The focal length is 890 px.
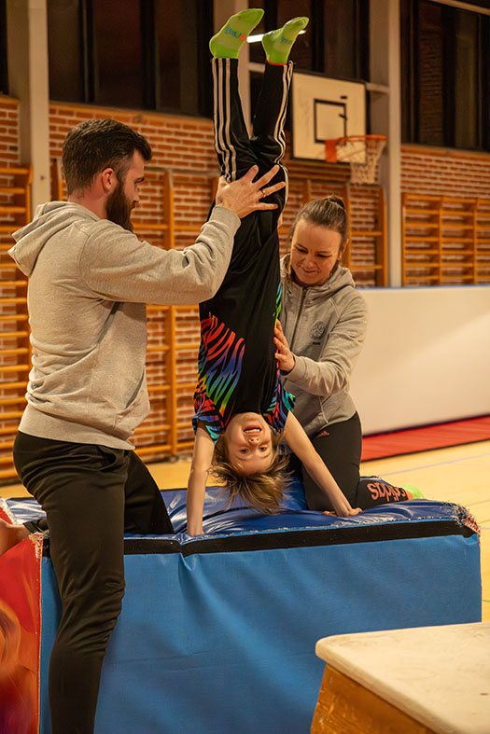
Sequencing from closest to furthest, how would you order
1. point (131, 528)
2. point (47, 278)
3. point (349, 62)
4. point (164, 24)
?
point (47, 278) → point (131, 528) → point (164, 24) → point (349, 62)

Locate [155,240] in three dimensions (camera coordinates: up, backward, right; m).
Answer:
(0.99, -6.97, -0.70)

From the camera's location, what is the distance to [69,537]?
1.97 metres

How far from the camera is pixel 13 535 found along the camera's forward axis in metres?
2.30

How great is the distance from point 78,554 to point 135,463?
396 millimetres

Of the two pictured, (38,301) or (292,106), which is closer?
(38,301)

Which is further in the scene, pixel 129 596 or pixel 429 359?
pixel 429 359

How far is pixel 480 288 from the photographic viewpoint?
8695 millimetres

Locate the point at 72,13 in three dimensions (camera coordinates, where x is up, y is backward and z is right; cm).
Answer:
(262, -662, -128)

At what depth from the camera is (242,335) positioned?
8.26 feet

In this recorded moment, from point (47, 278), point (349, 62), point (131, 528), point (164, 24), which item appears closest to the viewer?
point (47, 278)

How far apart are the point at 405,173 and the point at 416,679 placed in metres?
8.26

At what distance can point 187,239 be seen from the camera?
725 cm

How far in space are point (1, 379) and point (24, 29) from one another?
93.0 inches

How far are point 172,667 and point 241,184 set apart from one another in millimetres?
1244

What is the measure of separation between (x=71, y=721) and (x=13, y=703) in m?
0.33

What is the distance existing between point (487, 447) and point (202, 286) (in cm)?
577

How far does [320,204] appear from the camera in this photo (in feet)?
9.18

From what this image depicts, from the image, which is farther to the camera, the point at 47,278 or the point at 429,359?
the point at 429,359

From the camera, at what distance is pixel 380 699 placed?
1.28m

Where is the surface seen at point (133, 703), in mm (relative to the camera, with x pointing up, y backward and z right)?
(-825, -2189, -272)

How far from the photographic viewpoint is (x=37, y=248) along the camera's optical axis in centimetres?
204

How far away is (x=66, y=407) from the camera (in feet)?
6.56
